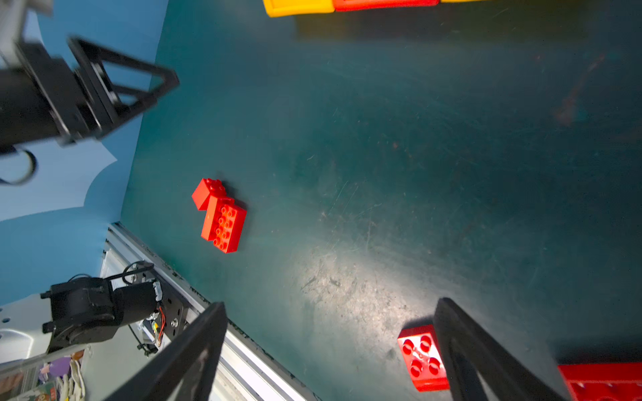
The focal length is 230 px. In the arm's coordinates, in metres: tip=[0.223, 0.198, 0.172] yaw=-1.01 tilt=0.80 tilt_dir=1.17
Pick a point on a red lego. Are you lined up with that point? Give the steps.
Red lego: at (418, 340)
Going straight down, the gripper lands at: (398, 263)
Gap right in the picture ≈ 0.017 m
Gap up in the picture ≈ -0.058 m
Picture right, in the arm's axes = (cos(yaw), sin(yaw)) = (cos(-1.01), sin(-1.01)) = (0.532, -0.847)
Picture up, in the arm's axes = (-sin(yaw), cos(yaw)) = (0.847, 0.532)
Move = gap right · picture right + gap up · picture up = 0.017 · (0.532, -0.847) + (-0.058) · (0.847, 0.532) = (-0.040, -0.045) m
Target = tip + move = (0.223, 0.198) + (-0.040, -0.045) = (0.183, 0.153) m
Distance to move = √((-0.040)² + (-0.045)²) = 0.060 m
Lined up (within 0.02 m)? 0.060 ≥ 0.02, so no
